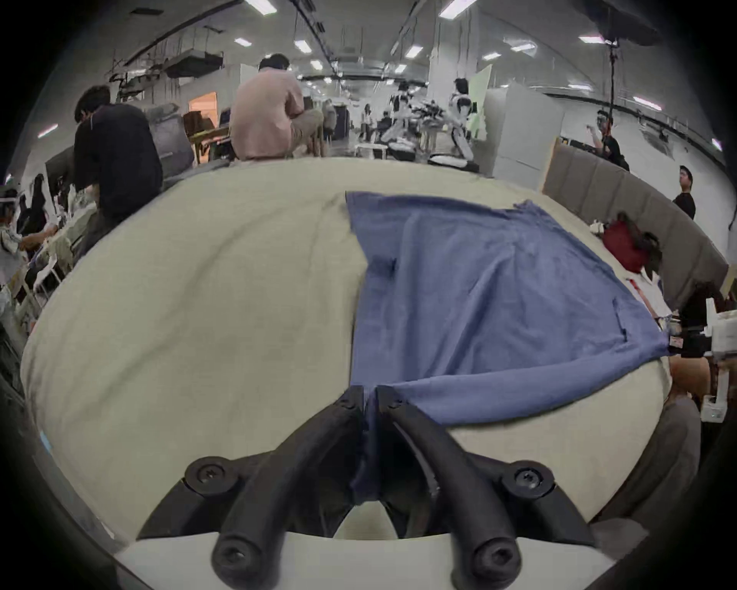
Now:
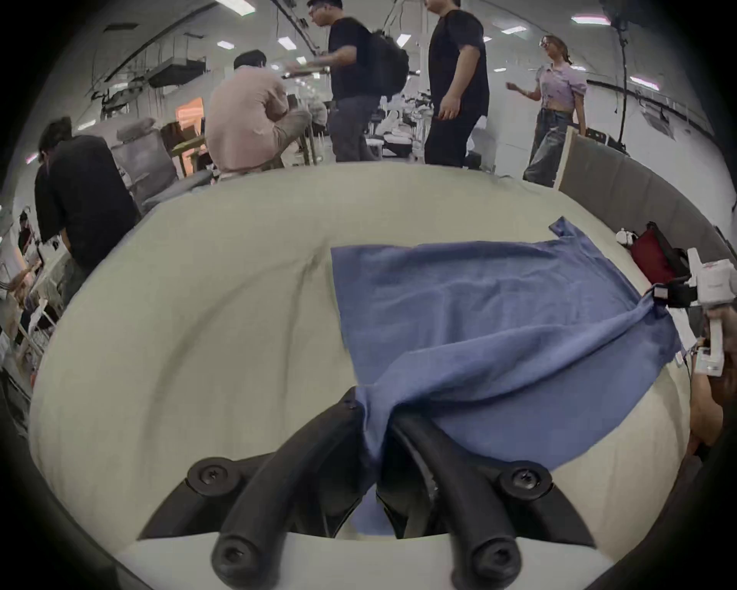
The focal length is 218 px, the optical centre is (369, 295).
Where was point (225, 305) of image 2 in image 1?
[272, 214]
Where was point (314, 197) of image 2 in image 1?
[331, 173]
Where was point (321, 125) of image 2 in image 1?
[330, 128]
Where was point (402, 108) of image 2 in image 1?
[408, 118]
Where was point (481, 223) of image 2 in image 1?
[454, 195]
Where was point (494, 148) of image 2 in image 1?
[493, 160]
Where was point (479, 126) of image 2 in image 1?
[479, 138]
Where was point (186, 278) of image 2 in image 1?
[236, 206]
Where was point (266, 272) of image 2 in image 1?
[300, 202]
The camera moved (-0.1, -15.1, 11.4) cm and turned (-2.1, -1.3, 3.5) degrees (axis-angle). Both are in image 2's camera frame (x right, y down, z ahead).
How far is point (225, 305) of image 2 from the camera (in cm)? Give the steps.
In image 1: (272, 214)
Lens distortion: too large to triangulate
Depth ≈ 21.5 cm
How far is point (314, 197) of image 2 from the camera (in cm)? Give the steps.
In image 1: (331, 173)
Lens distortion: too large to triangulate
Depth ≈ 43.9 cm
